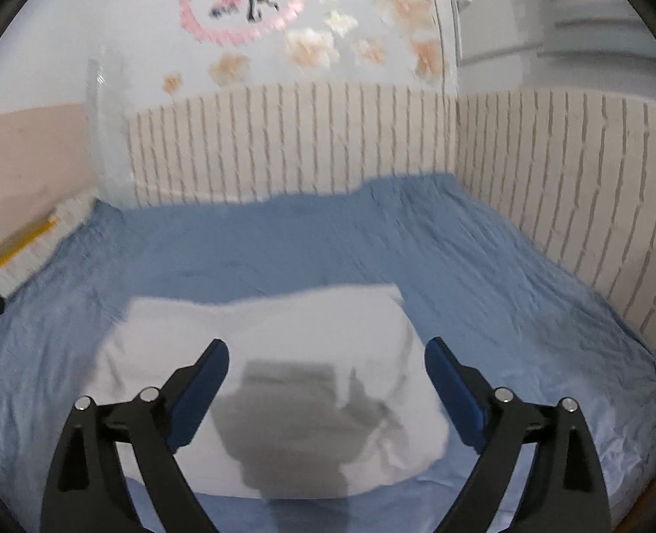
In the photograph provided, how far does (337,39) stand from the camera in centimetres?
96.9

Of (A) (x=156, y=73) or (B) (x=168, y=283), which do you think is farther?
(A) (x=156, y=73)

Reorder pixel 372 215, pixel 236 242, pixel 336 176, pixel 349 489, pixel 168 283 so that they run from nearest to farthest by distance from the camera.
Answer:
pixel 349 489
pixel 168 283
pixel 236 242
pixel 372 215
pixel 336 176

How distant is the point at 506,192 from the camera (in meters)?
0.933

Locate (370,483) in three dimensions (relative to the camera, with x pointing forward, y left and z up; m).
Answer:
(0.210, -0.045, -0.230)

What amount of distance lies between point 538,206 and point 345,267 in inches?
30.34

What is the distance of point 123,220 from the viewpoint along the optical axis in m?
1.097

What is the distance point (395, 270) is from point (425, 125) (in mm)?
987

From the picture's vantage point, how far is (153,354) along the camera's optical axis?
0.911 feet

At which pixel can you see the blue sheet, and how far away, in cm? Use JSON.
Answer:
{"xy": [498, 262], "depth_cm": 71.3}

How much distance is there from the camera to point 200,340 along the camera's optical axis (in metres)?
0.303

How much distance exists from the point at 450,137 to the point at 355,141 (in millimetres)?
555

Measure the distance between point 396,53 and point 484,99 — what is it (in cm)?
50.2

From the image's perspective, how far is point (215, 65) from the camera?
96.9 centimetres

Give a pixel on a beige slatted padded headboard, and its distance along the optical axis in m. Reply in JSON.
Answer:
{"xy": [325, 141], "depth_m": 1.245}

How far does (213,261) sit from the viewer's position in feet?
2.532

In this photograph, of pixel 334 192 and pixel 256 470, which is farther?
pixel 334 192

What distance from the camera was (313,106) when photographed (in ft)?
3.766

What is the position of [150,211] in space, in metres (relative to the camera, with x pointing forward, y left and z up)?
(1.186, 0.953, 0.295)
